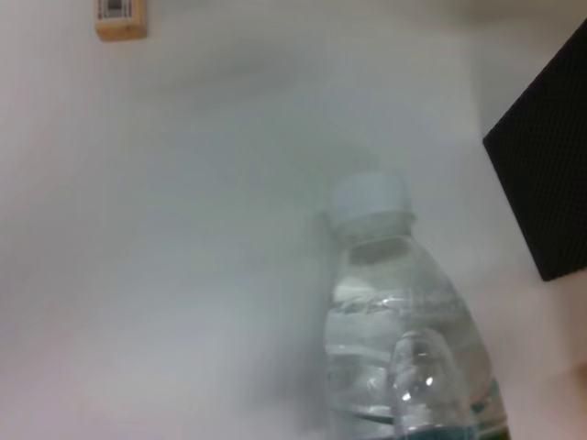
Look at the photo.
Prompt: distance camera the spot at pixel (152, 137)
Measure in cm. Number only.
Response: 25.8

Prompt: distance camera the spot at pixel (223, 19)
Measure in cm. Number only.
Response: 27.8

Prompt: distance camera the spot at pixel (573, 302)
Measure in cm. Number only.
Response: 24.3

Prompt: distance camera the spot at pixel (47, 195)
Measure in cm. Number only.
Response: 24.9

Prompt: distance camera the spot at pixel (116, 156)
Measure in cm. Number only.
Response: 25.5

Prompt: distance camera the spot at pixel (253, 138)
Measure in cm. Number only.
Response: 26.0

